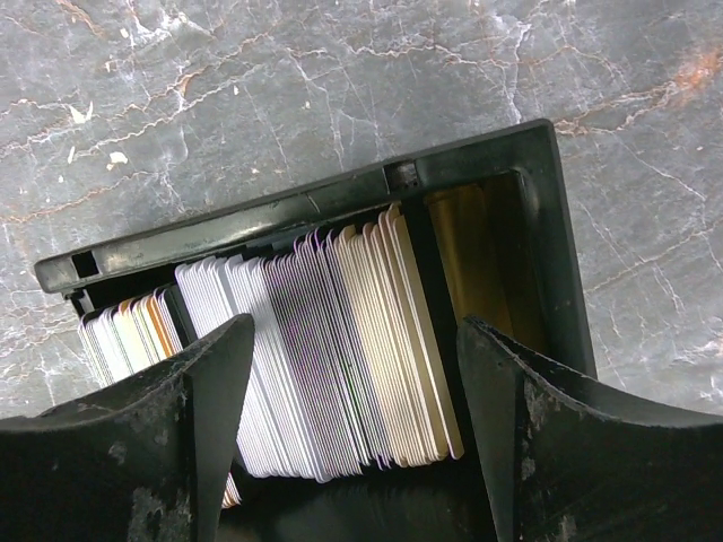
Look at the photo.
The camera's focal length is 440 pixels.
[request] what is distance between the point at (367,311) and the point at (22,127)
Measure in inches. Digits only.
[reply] 7
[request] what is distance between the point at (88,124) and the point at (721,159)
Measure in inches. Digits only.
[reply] 10
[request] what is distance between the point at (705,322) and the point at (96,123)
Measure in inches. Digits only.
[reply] 11
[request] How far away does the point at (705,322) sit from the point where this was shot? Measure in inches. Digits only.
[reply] 7
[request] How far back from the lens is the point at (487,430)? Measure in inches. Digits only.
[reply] 5
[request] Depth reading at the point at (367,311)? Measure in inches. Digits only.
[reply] 6
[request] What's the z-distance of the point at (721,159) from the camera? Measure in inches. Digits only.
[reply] 6
